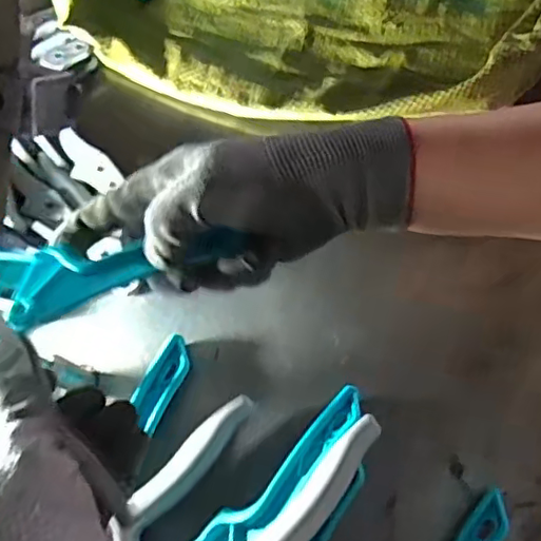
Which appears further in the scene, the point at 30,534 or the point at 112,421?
the point at 112,421

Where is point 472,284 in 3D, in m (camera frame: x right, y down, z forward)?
(0.134, 0.009, 0.386)

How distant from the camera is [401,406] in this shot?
36.8cm

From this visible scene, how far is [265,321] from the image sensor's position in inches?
15.62

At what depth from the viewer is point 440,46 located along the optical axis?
1.493 feet

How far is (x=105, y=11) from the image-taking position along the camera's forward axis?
508 mm

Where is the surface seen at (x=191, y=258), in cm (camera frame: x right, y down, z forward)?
(-3.7, -0.7, 30.2)

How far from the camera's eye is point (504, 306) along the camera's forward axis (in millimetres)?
381

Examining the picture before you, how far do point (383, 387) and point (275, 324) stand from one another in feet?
0.26

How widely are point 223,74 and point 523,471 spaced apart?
344mm

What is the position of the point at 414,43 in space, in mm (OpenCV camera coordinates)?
(116, -183, 462)

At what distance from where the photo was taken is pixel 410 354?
1.250 feet

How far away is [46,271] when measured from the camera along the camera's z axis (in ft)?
1.07

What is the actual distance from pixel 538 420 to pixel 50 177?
0.36m

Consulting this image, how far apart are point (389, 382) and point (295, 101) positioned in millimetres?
210

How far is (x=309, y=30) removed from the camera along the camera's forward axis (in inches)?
18.80

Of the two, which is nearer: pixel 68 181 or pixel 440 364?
pixel 440 364

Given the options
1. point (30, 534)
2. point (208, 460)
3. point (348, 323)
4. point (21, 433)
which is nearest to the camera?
point (30, 534)

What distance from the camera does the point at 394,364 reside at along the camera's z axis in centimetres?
38.0

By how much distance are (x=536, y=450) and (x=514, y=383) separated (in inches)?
1.58

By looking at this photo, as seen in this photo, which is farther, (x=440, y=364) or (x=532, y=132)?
(x=440, y=364)

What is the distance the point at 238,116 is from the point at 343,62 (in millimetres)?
95

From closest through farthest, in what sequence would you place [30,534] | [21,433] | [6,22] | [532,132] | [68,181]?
[6,22], [30,534], [21,433], [532,132], [68,181]
